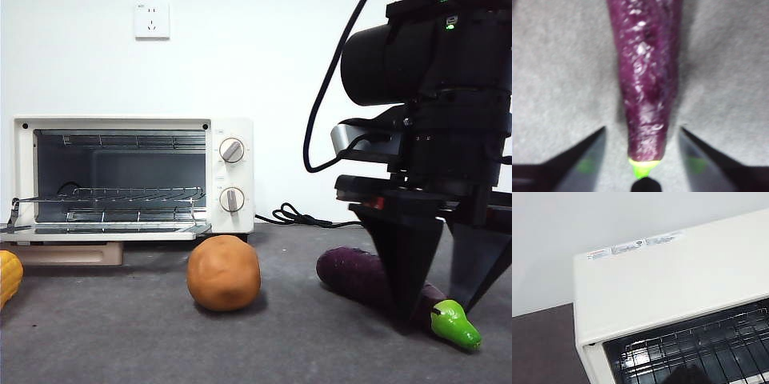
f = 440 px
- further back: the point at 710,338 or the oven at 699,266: the point at 710,338
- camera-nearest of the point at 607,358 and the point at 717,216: the point at 607,358
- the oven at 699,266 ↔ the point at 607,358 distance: 17.2cm
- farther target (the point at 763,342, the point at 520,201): the point at 520,201
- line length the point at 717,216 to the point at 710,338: 29.0cm
